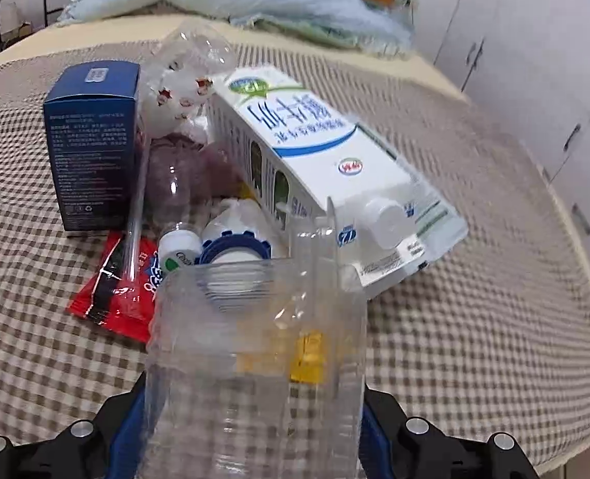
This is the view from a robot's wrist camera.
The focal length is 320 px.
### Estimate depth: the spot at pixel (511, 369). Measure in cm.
22.4 cm.

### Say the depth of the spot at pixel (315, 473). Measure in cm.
7.4 cm.

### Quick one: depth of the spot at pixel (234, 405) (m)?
0.083 m.

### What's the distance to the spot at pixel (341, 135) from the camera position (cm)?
18.6 cm.

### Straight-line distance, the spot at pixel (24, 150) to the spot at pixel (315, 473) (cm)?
38.3 cm.

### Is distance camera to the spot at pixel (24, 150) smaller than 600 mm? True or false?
True.

